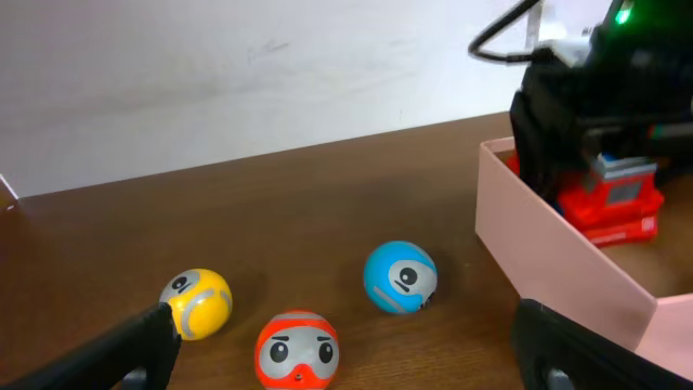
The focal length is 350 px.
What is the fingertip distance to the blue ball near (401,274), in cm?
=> about 17.5 cm
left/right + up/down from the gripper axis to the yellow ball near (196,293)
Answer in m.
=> 0.119 m left, 0.119 m down
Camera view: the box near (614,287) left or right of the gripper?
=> right
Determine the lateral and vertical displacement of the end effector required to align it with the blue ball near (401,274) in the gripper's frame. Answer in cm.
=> 4.0 cm right, 9.7 cm down
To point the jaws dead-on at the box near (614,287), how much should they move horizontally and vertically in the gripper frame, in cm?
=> 13.8 cm right, 4.9 cm down
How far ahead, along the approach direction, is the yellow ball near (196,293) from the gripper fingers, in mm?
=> about 144 mm
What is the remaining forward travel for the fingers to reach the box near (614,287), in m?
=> about 0.070 m
